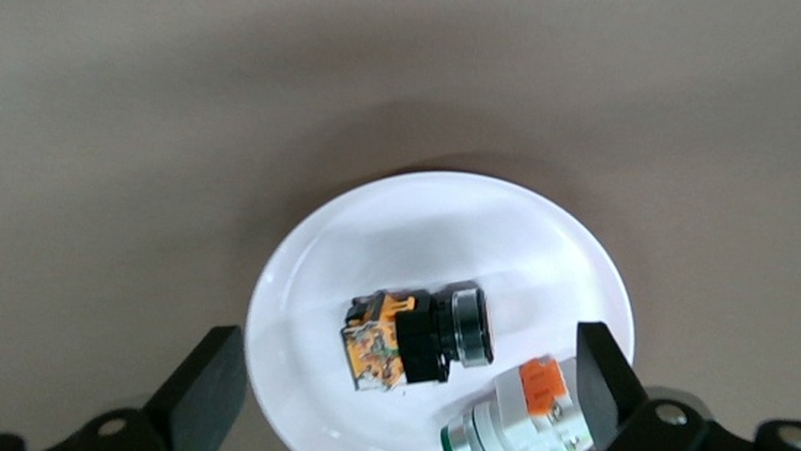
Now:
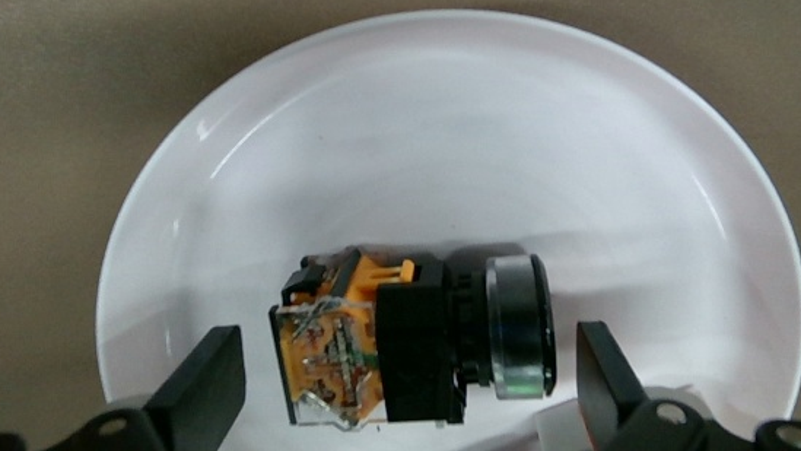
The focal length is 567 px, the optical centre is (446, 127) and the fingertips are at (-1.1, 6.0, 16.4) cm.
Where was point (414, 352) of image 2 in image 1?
[417, 346]
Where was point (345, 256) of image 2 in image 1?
[376, 296]
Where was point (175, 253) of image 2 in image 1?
[282, 303]
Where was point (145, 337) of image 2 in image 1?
[269, 351]
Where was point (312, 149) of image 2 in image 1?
[354, 240]
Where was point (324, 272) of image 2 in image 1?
[366, 307]
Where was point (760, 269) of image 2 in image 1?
[605, 282]
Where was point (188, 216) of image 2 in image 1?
[289, 282]
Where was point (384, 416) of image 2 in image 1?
[405, 381]
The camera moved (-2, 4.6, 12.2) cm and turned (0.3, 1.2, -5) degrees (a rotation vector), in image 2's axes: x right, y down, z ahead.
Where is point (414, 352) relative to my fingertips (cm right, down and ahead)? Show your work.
Match in image 1: (417, 346)
Lens distortion: small
Without the rotation = (417, 346) rotated by (-0.3, -1.2, 5) degrees = (386, 346)
Shift in x = 386 - 414 = -28 px
Pixels from centre = 386 - 446 = -60 px
Depth = (focal length * move right - pixels from centre * move ahead) / shift = (567 * (-2) - (-60) * 12.2) / (-28) = (-1134 - (-732)) / (-28) = -402 / (-28) = 14.4 cm
Right of the camera = (x - centre x) * depth / focal length = (414 - 446) * 14.4 / 567 = -0.8 cm
Down from the camera = (y - centre y) * depth / focal length = (352 - 127) * 14.4 / 567 = 5.7 cm
From the fingertips = (right, down, depth) - fingertips = (-0.8, 5.7, 14.4) - (-1.1, 6.0, 16.4) = (0.3, -0.3, -2.0) cm
If I closed now, would that point be between the fingertips? yes
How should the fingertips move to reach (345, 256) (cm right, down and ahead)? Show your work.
Match in image 1: (376, 296)
Lens distortion: small
Without the rotation = (376, 296) rotated by (-0.3, -1.2, 5) degrees = (349, 292)
Shift in y = 292 - 256 = 36 px
Pixels from centre = 292 - 127 = 165 px
Depth = (focal length * move down - pixels from centre * move ahead) / shift = (567 * 4.6 - 165 * 12.2) / 36 = (2608.2 - 2013) / 36 = 595.2 / 36 = 16.5 cm
Right of the camera = (x - centre x) * depth / focal length = (345 - 446) * 16.5 / 567 = -2.9 cm
Down from the camera = (y - centre y) * depth / focal length = (256 - 127) * 16.5 / 567 = 3.8 cm
From the fingertips = (right, down, depth) - fingertips = (-2.9, 3.8, 16.5) - (-1.1, 6.0, 16.4) = (-1.8, -2.2, 0.1) cm
If I closed now, would that point be between the fingertips? no
